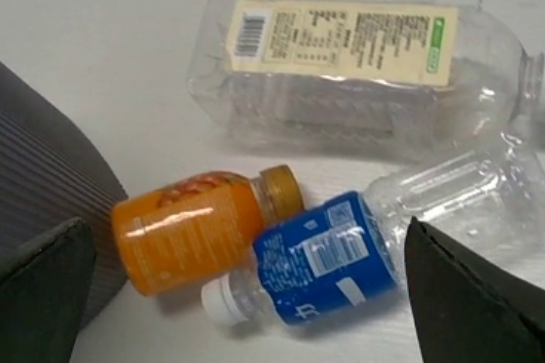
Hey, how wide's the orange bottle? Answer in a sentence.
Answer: Edge to edge, the orange bottle spans 6.2 cm.
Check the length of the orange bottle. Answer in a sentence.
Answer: In real life, the orange bottle is about 11.7 cm long.
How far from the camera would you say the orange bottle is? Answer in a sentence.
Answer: By my estimate, the orange bottle is 34.9 cm from the camera.
